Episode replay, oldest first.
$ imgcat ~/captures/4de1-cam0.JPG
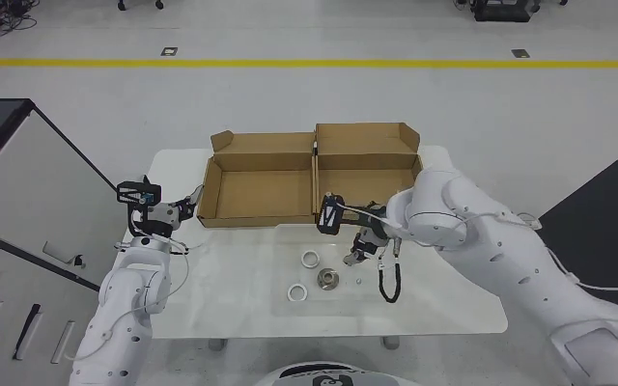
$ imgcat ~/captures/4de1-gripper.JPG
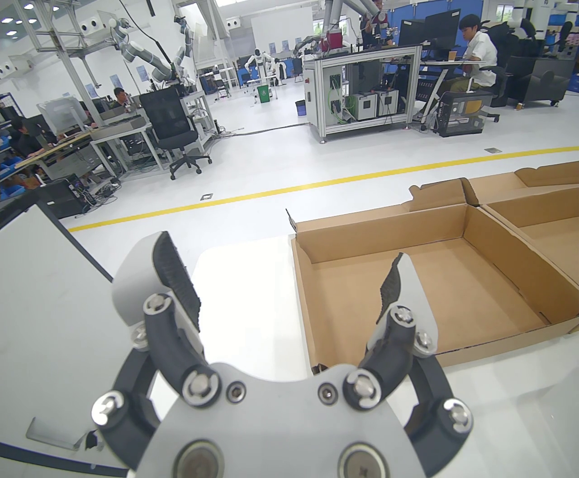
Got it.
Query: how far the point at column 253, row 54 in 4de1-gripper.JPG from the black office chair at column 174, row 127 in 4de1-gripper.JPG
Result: 449 centimeters
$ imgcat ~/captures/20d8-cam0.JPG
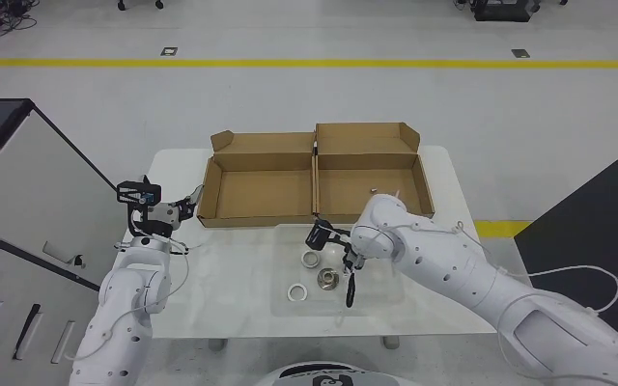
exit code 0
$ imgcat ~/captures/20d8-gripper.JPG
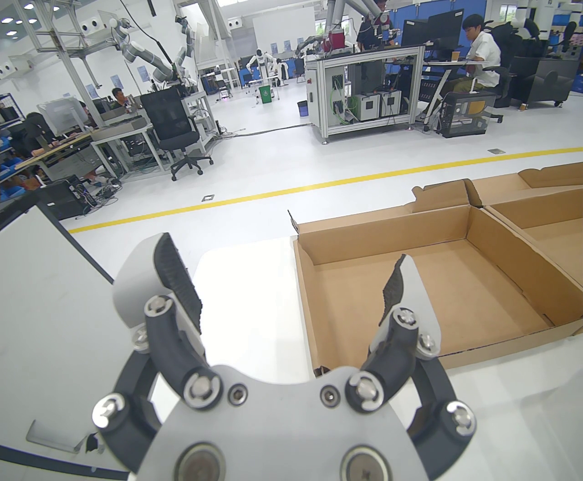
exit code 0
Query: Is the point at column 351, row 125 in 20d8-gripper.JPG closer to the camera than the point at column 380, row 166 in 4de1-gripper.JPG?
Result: no
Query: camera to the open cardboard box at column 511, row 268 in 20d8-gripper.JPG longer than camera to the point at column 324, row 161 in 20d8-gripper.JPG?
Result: no
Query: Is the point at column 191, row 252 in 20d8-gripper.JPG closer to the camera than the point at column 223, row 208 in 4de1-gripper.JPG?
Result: yes
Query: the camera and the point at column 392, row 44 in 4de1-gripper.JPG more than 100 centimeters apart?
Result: yes
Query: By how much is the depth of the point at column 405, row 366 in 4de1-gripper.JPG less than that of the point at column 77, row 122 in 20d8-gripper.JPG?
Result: 290 centimeters
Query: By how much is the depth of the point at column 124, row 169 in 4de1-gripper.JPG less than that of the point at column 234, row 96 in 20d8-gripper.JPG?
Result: 246 centimeters
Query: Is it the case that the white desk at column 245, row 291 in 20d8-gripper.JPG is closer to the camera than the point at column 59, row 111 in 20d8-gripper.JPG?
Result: yes
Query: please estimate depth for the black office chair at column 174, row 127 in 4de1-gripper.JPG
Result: 278 centimeters
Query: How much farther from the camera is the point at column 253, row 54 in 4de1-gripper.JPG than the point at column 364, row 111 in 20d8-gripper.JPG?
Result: 285 centimeters
